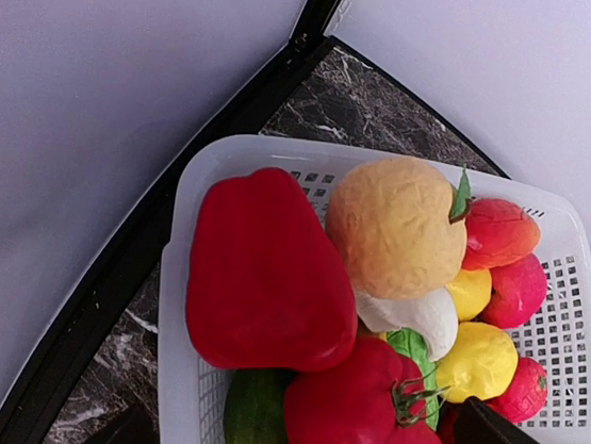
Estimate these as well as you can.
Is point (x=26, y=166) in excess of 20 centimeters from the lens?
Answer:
no
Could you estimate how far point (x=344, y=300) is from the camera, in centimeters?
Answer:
about 13.0 centimeters
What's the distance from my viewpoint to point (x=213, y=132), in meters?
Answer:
about 0.352 meters
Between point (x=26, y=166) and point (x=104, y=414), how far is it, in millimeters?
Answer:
about 175 millimeters
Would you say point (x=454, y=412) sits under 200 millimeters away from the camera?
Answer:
no
